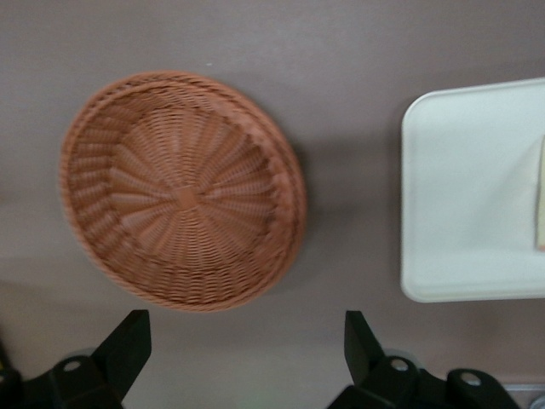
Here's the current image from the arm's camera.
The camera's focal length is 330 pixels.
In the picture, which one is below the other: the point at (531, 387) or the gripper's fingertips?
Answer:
The point at (531, 387) appears below the gripper's fingertips in the picture.
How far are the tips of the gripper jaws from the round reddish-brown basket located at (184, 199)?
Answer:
About 0.286m from the round reddish-brown basket located at (184, 199).
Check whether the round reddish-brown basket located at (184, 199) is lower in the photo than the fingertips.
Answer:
No.
